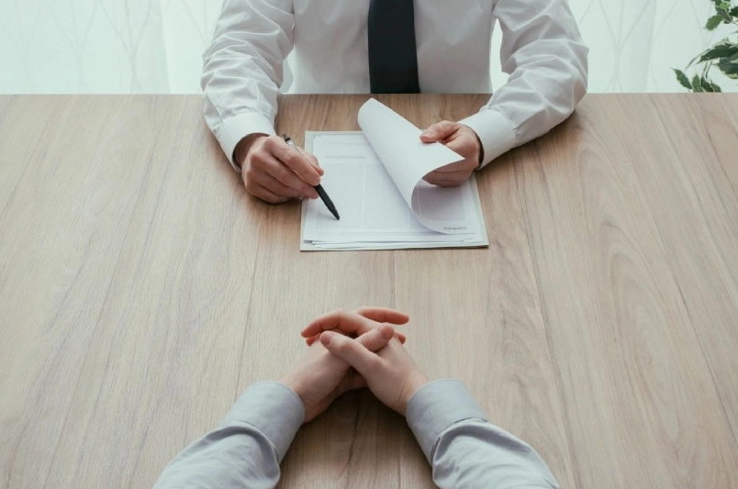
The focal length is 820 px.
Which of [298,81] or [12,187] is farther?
[298,81]

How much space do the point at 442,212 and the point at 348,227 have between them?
15 centimetres

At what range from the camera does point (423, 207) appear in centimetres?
126

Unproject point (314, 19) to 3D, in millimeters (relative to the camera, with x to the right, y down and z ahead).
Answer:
(-105, -431, 1577)

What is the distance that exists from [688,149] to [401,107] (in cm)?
49

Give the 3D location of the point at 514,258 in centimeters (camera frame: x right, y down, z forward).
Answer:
(21, 2, 116)

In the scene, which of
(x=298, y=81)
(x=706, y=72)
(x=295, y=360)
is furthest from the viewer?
(x=706, y=72)

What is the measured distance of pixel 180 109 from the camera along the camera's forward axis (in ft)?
4.79

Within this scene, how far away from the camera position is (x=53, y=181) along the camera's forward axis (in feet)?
4.30

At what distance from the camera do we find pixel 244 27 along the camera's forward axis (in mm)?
1497

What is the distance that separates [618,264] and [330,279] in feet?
1.32

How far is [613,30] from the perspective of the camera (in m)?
2.32

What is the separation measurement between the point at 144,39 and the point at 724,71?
5.06ft

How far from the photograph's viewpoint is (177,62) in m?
2.38

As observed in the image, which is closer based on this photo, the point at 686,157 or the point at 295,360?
the point at 295,360

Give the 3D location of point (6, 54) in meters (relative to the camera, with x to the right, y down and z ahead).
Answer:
(-1.05, -0.55, 2.38)

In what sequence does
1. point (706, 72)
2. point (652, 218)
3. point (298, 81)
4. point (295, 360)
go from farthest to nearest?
point (706, 72) > point (298, 81) > point (652, 218) > point (295, 360)

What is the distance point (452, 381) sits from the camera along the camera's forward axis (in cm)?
97

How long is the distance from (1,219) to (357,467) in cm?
70

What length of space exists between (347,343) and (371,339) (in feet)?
0.10

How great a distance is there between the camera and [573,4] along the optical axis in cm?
232

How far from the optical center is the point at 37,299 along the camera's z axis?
1.11 m

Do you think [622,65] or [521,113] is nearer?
[521,113]
